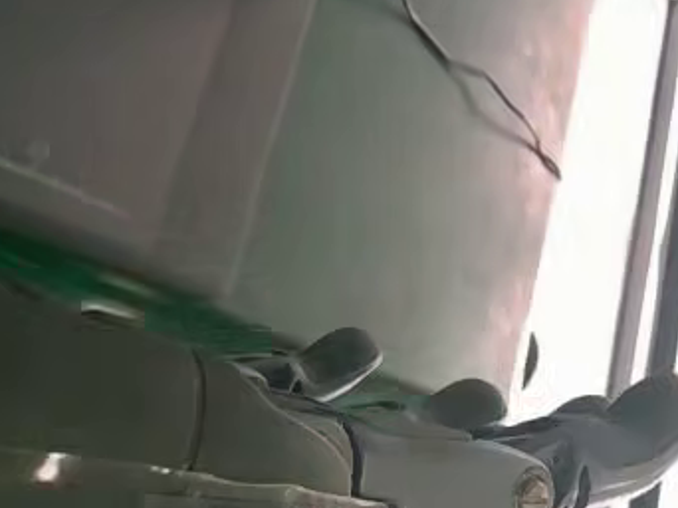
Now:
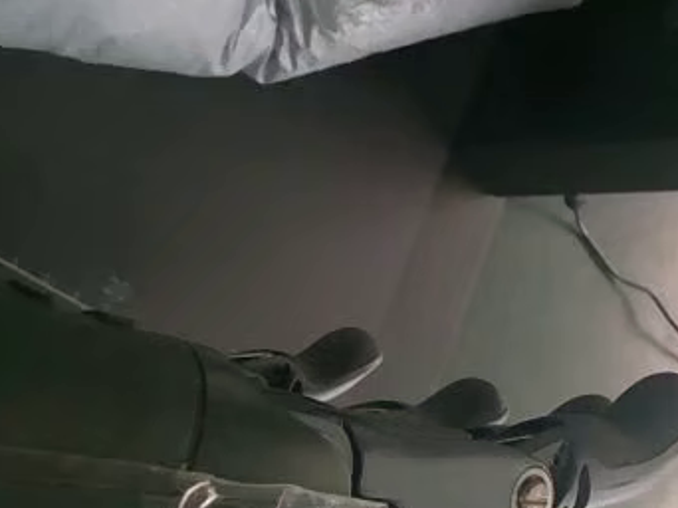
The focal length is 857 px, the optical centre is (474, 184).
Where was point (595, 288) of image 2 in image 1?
[429, 76]
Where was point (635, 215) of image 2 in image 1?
[467, 0]
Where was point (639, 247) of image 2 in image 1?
[473, 33]
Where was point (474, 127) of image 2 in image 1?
out of view
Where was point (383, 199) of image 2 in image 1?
out of view
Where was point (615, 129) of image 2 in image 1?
out of view
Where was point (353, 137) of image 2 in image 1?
out of view
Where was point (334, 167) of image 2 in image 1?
out of view
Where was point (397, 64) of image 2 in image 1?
out of view
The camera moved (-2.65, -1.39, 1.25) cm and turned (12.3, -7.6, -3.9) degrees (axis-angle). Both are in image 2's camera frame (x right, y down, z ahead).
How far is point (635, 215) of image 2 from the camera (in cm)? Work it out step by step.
Match in image 1: (467, 0)
Lens distortion: small
Corrected for the turn = (467, 0) rotated by (-12.3, 7.6, 3.9) degrees = (587, 190)
Disparity in x = 587 - 635 = -48 px
Pixels from centre = 587 - 474 = 113 px
Depth = (focal length * move right - pixels from centre * move ahead) / disparity = (857 * (-2.65) - 113 * 1.25) / (-48) = (-2271.05 - 141.25) / (-48) = -2412.3 / (-48) = 50.3 cm
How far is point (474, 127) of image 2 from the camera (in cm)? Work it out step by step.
Match in image 1: out of view, so can't triangulate
Depth by eye ≈ 34.7 cm
